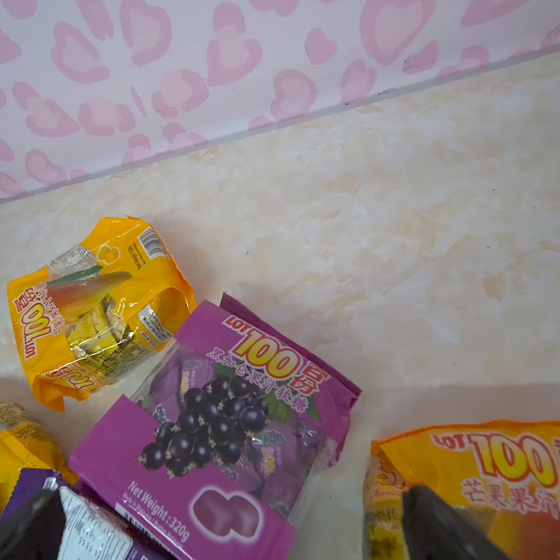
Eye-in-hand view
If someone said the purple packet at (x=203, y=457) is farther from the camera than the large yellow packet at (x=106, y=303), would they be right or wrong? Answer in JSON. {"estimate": "wrong"}
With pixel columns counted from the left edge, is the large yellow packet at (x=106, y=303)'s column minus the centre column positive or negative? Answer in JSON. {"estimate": "negative"}
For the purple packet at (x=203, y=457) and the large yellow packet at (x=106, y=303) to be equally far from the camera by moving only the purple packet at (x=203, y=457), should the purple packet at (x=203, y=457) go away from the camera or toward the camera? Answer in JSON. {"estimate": "away from the camera"}
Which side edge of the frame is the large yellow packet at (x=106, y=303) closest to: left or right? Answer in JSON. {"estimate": "left"}
